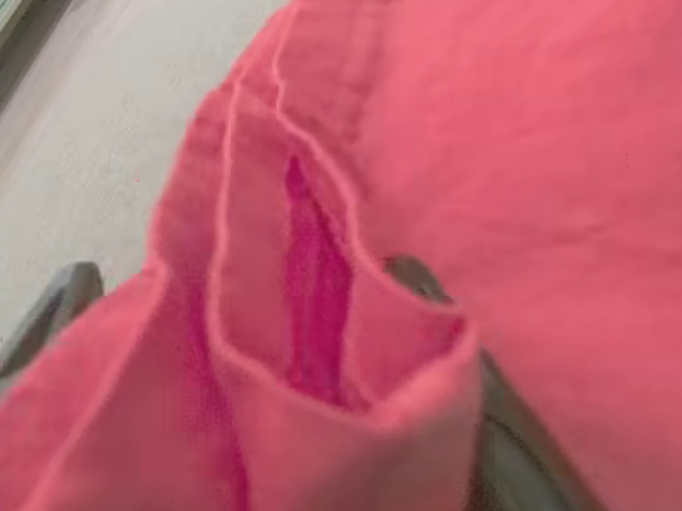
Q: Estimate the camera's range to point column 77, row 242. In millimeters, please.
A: 305 mm
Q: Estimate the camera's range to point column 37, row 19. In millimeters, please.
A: 2444 mm
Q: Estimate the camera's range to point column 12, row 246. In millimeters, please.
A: 371 mm
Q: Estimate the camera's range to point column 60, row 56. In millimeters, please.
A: 1982 mm
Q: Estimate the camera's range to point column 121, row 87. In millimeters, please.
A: 399 mm
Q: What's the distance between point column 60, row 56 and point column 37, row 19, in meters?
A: 0.613 m
